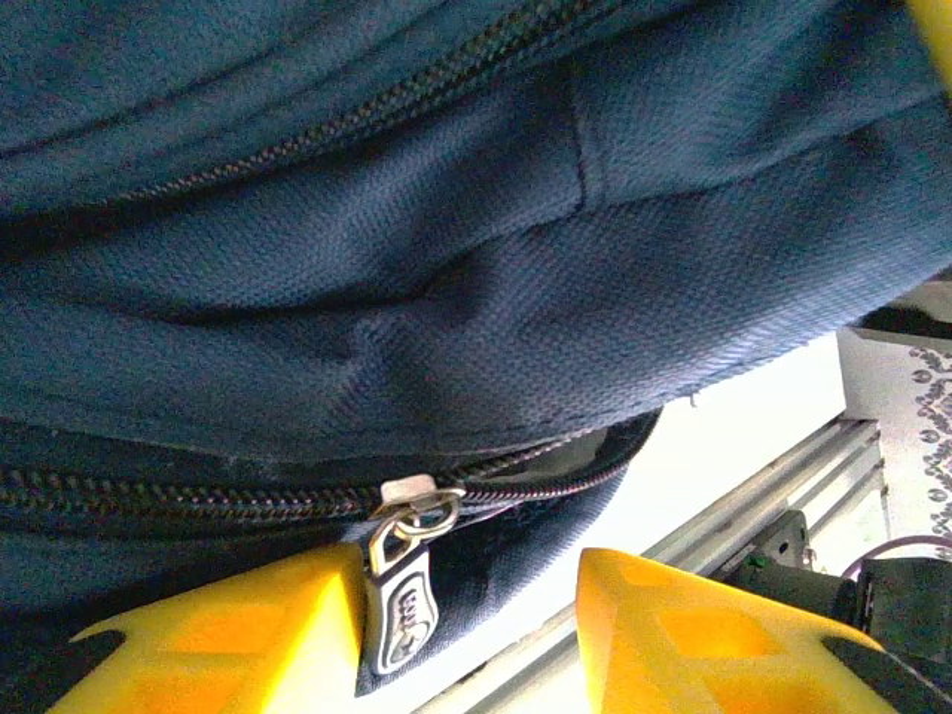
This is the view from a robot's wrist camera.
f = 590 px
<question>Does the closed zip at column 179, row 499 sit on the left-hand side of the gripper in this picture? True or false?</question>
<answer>True.</answer>
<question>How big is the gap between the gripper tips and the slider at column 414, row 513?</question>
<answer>1.6 centimeters.</answer>
